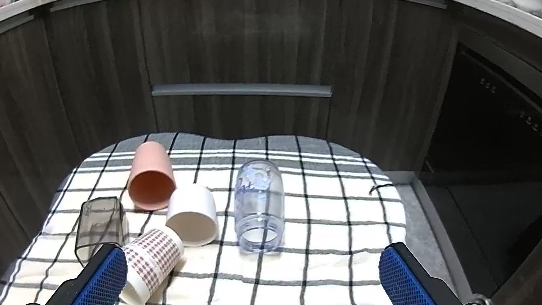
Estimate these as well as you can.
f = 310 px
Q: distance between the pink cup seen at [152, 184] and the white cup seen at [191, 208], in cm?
Close to 12.6cm.
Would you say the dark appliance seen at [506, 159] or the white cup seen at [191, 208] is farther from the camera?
The dark appliance, it's more distant.
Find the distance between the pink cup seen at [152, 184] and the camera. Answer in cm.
46.1cm from the camera.
